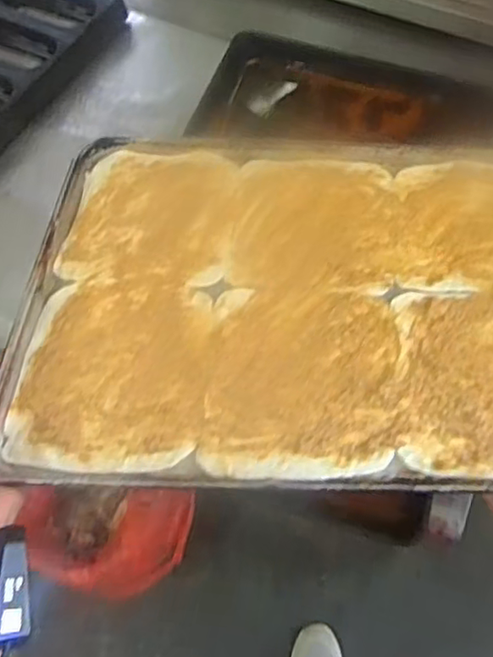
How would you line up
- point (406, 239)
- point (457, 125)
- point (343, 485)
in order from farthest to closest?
point (457, 125) → point (406, 239) → point (343, 485)

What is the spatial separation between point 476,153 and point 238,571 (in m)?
1.003

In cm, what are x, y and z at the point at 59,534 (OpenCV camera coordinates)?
(-32.7, 35.7, 123.0)

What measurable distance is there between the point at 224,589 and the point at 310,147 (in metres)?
0.970

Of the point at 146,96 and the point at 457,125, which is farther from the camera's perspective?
the point at 146,96

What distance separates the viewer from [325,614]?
1.301 meters

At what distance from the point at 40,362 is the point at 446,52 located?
2.828 ft

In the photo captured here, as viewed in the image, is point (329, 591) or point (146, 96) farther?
point (329, 591)

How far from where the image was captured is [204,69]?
3.002 ft

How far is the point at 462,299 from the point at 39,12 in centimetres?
79.6

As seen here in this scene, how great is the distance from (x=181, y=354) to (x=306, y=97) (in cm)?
42.4

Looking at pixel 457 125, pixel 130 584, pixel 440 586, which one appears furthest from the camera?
pixel 440 586

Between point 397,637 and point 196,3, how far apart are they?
129.4cm

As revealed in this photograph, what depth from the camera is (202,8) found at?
103.4 cm

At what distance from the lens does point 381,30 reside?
1016 mm

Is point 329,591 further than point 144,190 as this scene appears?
Yes

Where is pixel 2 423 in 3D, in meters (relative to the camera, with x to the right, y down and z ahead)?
(-0.220, 0.079, 0.613)

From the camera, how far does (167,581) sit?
1.327 m

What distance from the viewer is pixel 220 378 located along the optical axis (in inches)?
24.26

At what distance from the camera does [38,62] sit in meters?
0.836

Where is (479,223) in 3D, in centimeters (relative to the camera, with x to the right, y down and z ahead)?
(28.4, -12.6, 66.3)

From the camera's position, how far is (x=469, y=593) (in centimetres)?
120.2

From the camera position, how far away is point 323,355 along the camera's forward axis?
615 mm
